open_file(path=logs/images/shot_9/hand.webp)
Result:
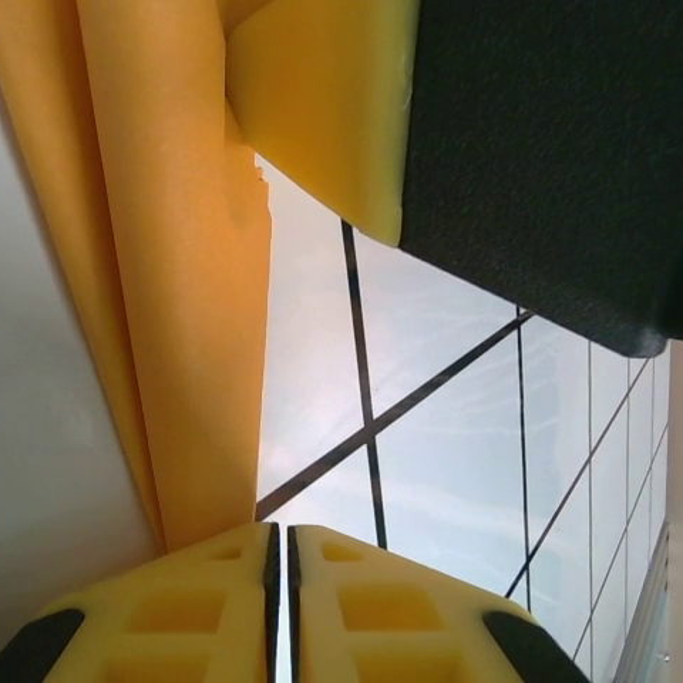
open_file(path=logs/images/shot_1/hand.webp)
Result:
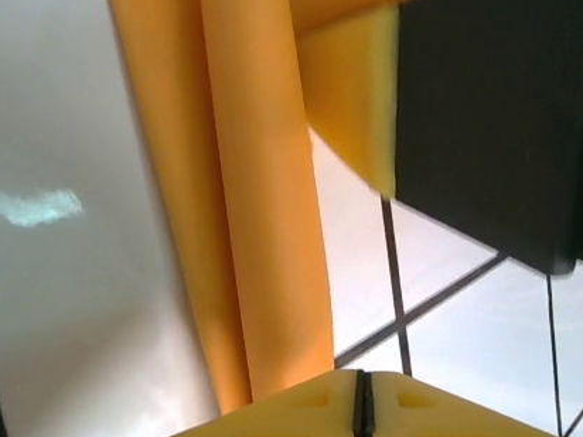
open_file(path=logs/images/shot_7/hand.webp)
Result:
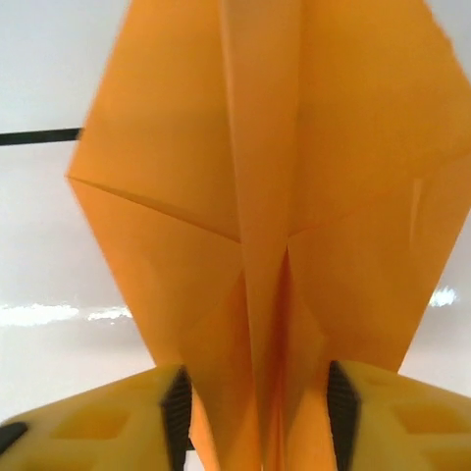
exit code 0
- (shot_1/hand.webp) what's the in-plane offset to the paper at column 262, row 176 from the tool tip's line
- The lateral and vertical move bringing the gripper in line with the paper at column 262, row 176 is 1.9 cm to the left and 2.9 cm up.
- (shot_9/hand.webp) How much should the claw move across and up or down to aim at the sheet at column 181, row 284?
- In the plane at right angles to the fingers, the tool must move to align with the sheet at column 181, row 284 by 1.4 cm to the left and 4.5 cm up.
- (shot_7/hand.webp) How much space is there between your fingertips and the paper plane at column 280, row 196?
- Distance from the claw tips to the paper plane at column 280, row 196 is estimated at 5.6 cm.
